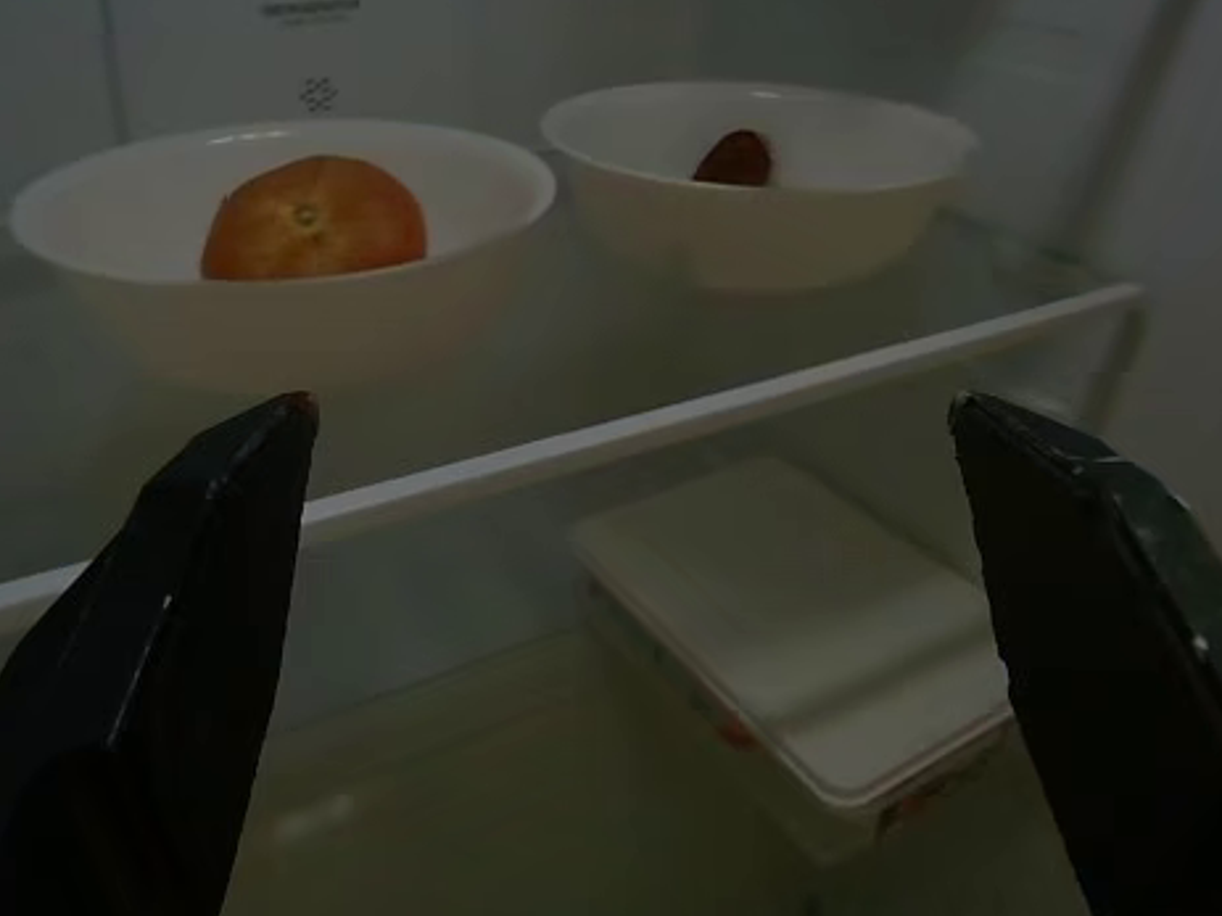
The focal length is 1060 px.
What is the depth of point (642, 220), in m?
0.35
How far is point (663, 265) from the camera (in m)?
0.36
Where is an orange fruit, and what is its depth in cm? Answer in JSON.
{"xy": [315, 215], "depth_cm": 27.8}
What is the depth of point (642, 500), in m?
0.55
